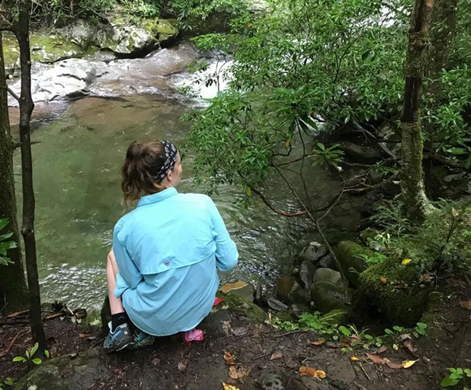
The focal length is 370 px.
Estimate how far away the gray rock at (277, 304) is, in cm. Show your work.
Edge pixels: (266, 300), (287, 310)
True size ≈ 27.6 cm
Size in the image = √((287 − 266)² + (310 − 300)²) = 23 px
Distance = focal length × true size / size in the image = 370 × 27.6 / 23 = 444.0 cm
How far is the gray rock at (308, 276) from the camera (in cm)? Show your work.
Edge pixels: (311, 262), (304, 286)
True size ≈ 34.0 cm
Size in the image = √((311 − 304)² + (286 − 262)²) = 25 px
Distance = focal length × true size / size in the image = 370 × 34.0 / 25 = 503.2 cm
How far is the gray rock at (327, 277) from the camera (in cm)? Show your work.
Edge pixels: (313, 276), (341, 278)
True size ≈ 36.3 cm
Size in the image = √((341 − 313)² + (278 − 276)²) = 28 px
Distance = focal length × true size / size in the image = 370 × 36.3 / 28 = 479.7 cm
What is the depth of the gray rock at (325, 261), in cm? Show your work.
Edge pixels: (317, 264), (336, 264)
True size ≈ 25.4 cm
Size in the image = 336 − 317 = 19 px
Distance = focal length × true size / size in the image = 370 × 25.4 / 19 = 494.6 cm
